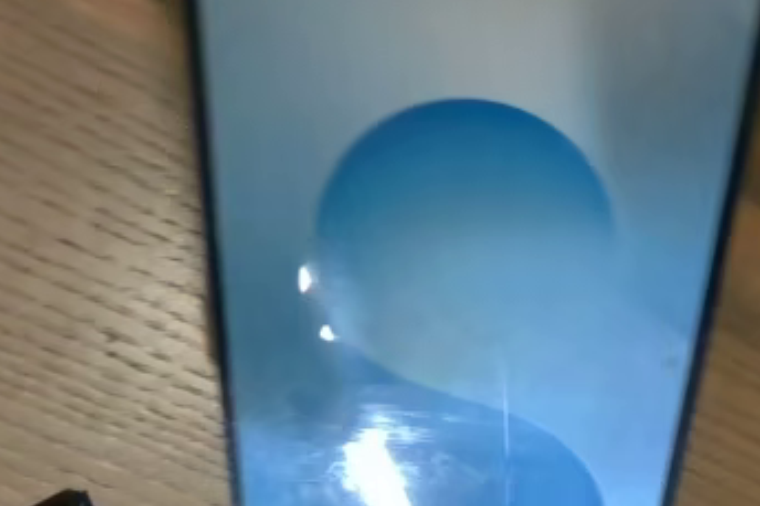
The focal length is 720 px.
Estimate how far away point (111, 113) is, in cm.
10.5
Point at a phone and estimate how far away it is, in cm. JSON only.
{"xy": [480, 47], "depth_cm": 9.2}
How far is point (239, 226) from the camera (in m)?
0.10
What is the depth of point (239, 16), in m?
0.09
